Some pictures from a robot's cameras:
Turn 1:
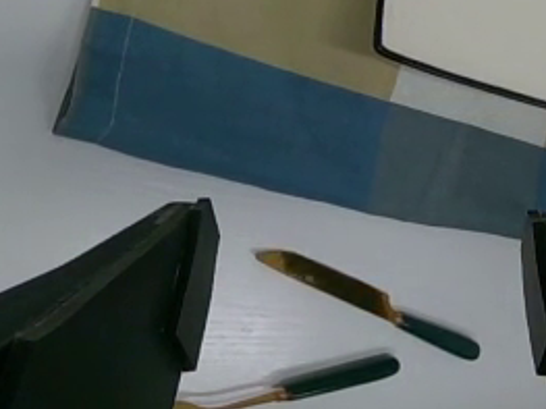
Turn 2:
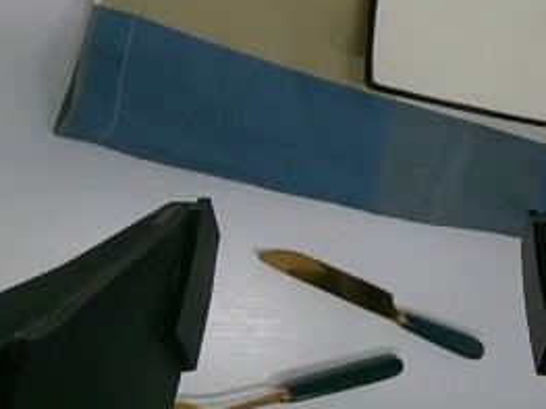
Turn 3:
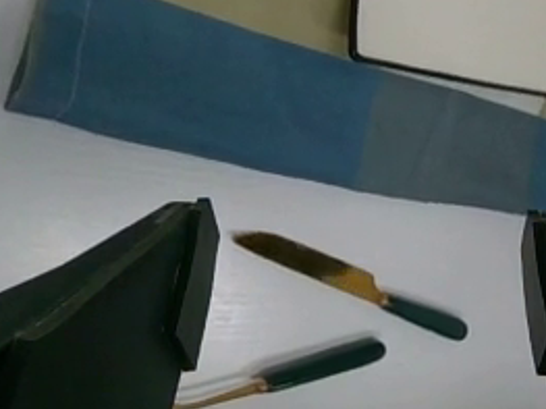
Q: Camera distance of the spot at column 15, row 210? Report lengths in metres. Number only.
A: 0.365
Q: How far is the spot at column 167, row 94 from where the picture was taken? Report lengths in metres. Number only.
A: 0.372
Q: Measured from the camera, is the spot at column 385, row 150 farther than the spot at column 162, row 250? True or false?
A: True
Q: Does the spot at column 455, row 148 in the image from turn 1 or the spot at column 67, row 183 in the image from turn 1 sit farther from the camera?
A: spot at column 455, row 148 in the image from turn 1
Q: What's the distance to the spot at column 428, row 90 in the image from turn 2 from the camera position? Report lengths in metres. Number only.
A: 0.462
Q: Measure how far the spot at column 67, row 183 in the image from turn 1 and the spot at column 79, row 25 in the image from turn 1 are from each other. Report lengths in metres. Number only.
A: 0.076
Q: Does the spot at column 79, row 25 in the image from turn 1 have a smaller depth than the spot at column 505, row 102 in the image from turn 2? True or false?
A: True
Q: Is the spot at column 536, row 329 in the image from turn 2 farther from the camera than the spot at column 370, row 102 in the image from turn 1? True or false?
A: False
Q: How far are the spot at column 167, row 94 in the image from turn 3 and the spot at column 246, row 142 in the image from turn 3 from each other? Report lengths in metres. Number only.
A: 0.049
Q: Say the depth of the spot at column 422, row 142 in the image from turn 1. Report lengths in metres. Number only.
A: 0.490
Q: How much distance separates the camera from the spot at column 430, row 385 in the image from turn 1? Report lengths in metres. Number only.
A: 0.565
